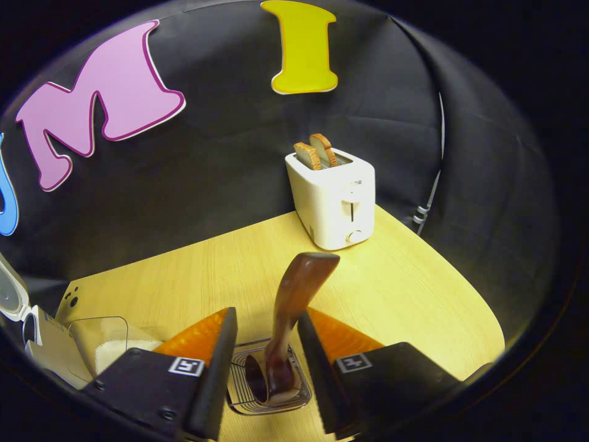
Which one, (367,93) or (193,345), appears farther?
(367,93)

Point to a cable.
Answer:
(420, 220)

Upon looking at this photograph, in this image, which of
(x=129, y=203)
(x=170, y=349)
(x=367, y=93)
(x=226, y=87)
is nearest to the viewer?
(x=170, y=349)

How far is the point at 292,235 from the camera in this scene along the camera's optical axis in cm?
44.2

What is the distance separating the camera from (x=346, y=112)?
38.1cm

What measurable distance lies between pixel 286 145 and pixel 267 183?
10.9 centimetres

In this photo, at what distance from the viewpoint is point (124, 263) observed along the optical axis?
1.320ft

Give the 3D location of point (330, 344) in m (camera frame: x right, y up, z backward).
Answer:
(0.023, -0.072, -0.084)

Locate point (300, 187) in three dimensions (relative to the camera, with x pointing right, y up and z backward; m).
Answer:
(0.013, 0.070, -0.362)

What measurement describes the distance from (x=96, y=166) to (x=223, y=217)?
32.5 cm

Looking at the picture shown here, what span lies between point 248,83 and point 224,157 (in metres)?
0.175

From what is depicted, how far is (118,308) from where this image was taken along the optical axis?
0.283 metres

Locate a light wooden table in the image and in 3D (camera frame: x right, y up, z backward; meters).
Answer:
(404, 294), at (0.184, -0.129, -0.262)

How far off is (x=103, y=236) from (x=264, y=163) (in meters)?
0.447

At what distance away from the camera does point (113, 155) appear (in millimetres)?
215

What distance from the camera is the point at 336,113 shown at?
381 mm

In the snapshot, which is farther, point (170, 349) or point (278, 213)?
point (278, 213)

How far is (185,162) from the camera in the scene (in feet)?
1.040

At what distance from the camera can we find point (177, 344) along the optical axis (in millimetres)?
72

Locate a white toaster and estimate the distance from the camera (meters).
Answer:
(334, 196), 0.295 meters
